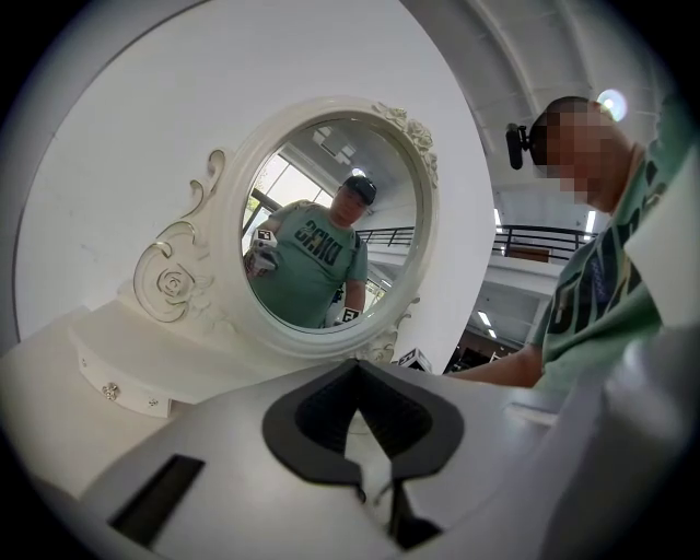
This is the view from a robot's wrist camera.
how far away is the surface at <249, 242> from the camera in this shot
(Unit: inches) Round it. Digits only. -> 11
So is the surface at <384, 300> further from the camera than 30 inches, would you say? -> no
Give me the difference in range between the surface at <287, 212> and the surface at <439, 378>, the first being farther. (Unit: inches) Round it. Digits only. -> 9
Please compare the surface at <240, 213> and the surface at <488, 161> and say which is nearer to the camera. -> surface at <240, 213>
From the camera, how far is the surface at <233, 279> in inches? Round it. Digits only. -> 10
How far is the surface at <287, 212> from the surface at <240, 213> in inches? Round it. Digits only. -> 4
